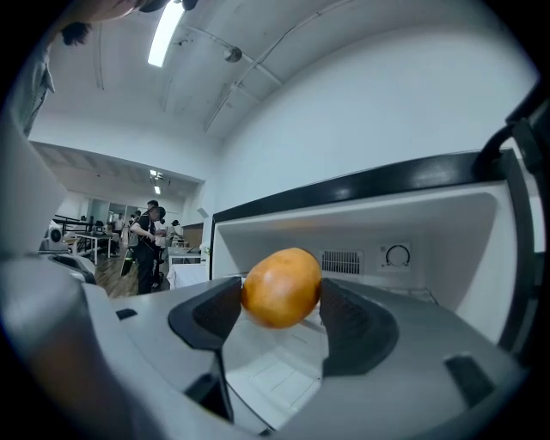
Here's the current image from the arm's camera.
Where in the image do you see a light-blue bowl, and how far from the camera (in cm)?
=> Not found.
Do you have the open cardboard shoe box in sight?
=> No.
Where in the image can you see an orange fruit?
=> (282, 288)
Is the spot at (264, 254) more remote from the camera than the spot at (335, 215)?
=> Yes.
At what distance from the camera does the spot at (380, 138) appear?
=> ~53.4 cm.
